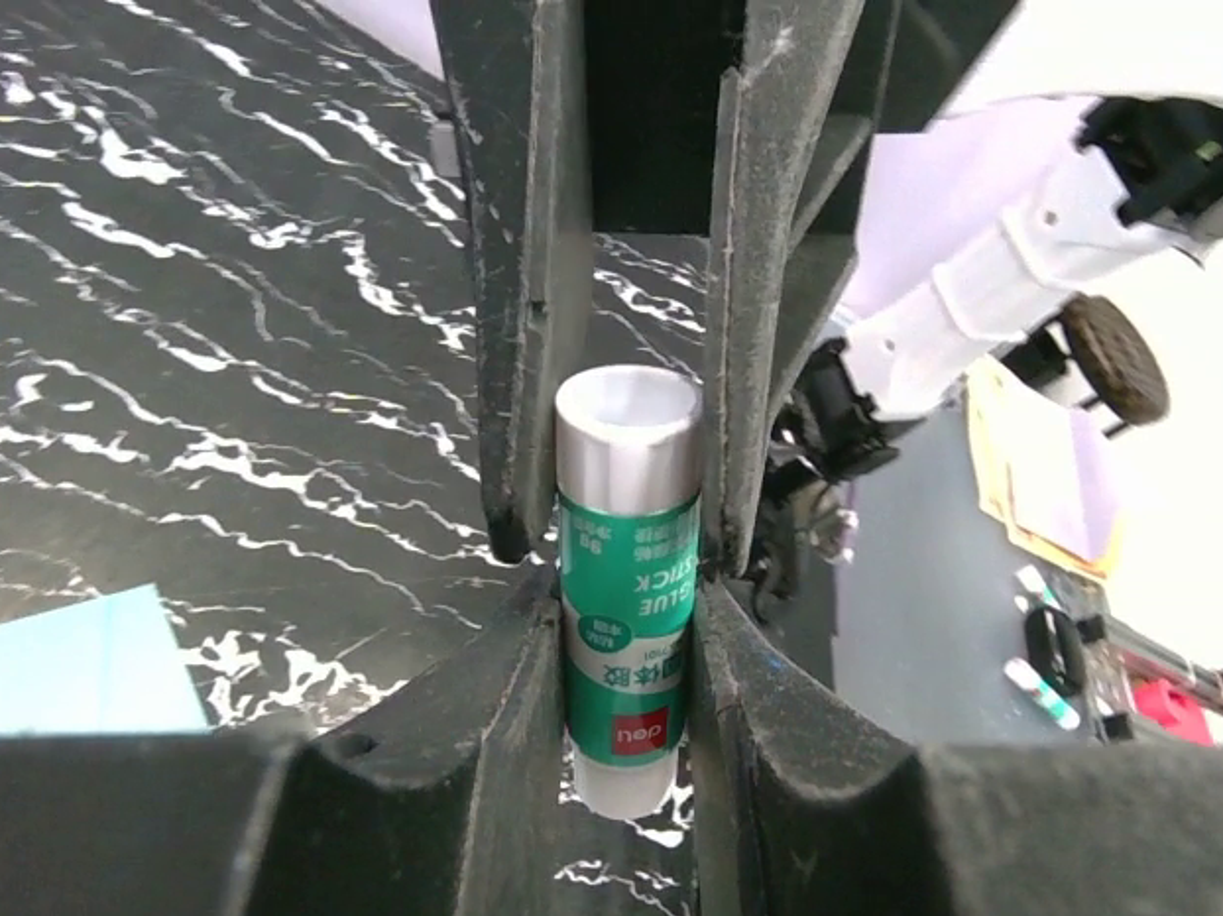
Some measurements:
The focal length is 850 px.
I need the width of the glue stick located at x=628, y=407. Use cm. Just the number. 1.8
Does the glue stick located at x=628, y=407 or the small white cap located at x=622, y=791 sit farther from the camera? small white cap
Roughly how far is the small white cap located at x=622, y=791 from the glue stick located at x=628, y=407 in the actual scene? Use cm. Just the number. 6.3
